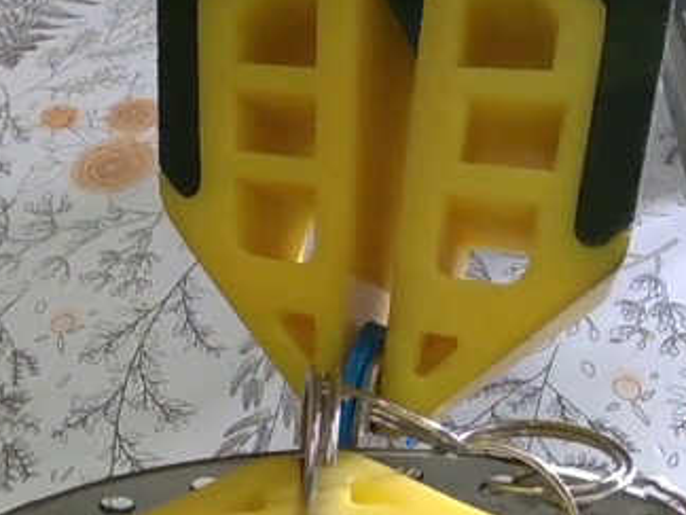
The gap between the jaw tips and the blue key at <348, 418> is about 0.01m.
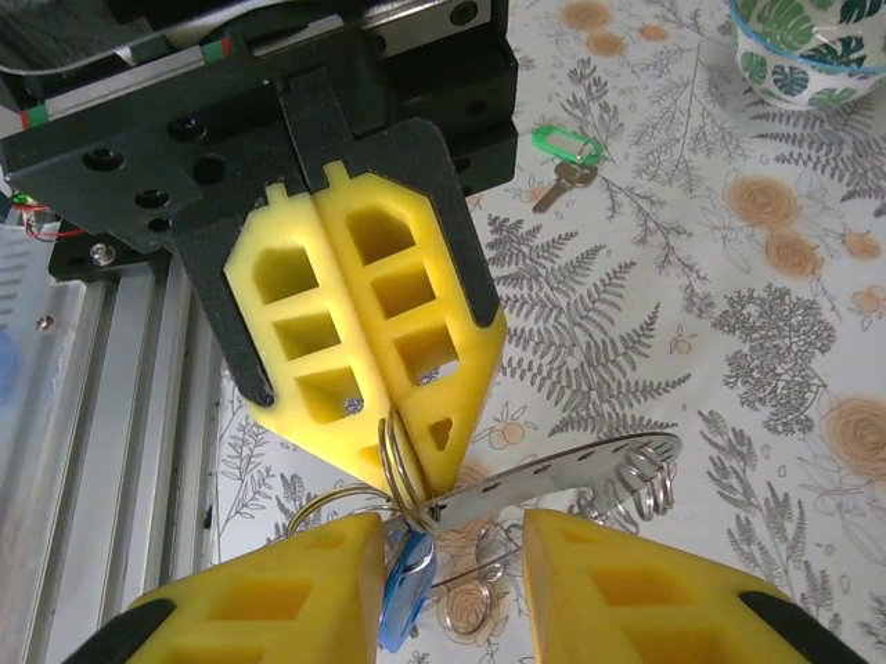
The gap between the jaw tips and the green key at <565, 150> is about 0.31m.
